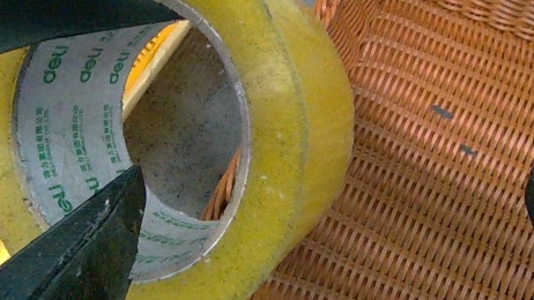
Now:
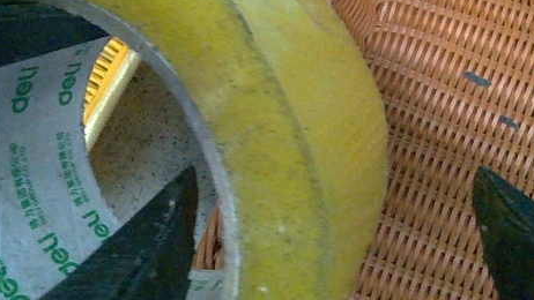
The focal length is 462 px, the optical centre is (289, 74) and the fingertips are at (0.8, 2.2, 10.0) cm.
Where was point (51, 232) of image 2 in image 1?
[94, 177]
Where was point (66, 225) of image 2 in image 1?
[104, 174]
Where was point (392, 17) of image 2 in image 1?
[373, 55]
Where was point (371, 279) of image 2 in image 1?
[317, 266]
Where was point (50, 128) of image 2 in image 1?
[100, 100]
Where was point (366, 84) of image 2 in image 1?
[343, 76]
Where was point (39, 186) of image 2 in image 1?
[88, 141]
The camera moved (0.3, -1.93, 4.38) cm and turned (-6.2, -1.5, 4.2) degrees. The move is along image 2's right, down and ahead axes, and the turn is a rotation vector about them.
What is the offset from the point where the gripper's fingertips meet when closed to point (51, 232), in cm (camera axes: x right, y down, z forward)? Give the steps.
Match in image 1: (94, 177)
Lens distortion: small
Corrected for the turn = (94, 177) rotated by (6.2, 1.5, -4.2) degrees = (118, 138)
Shift in y = 138 − 232 = -94 px
Pixels from centre = 138 − 74 = 64 px
Depth = (focal length × move down − pixels from centre × move ahead) / shift = (462 × (-1.93) − 64 × 4.38) / (-94) = (-891.66 − 280.32) / (-94) = -1171.98 / (-94) = 12.5 cm
Right of the camera = (x − centre x) × depth / focal length = (51 − 289) × 12.5 / 462 = -6.4 cm
Down from the camera = (y − centre y) × depth / focal length = (232 − 74) × 12.5 / 462 = 4.3 cm
Offset = (right, down, depth) − fingertips = (-6.4, 4.3, 12.5) − (0.8, 2.2, 10.0) = (-7.2, 2.1, 2.5) cm
Would the fingertips close on that exact spot? no
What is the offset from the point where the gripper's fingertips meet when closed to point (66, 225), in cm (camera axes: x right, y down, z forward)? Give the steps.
Match in image 1: (104, 174)
Lens distortion: small
Corrected for the turn = (104, 174) rotated by (6.2, 1.5, -4.2) degrees = (127, 134)
Shift in y = 134 − 225 = -91 px
Pixels from centre = 134 − 74 = 60 px
Depth = (focal length × move down − pixels from centre × move ahead) / shift = (462 × (-1.93) − 60 × 4.38) / (-91) = (-891.66 − 262.8) / (-91) = -1154.46 / (-91) = 12.7 cm
Right of the camera = (x − centre x) × depth / focal length = (66 − 289) × 12.7 / 462 = -6.1 cm
Down from the camera = (y − centre y) × depth / focal length = (225 − 74) × 12.7 / 462 = 4.2 cm
Offset = (right, down, depth) − fingertips = (-6.1, 4.2, 12.7) − (0.8, 2.2, 10.0) = (-6.9, 2.0, 2.7) cm
Would the fingertips close on that exact spot? no
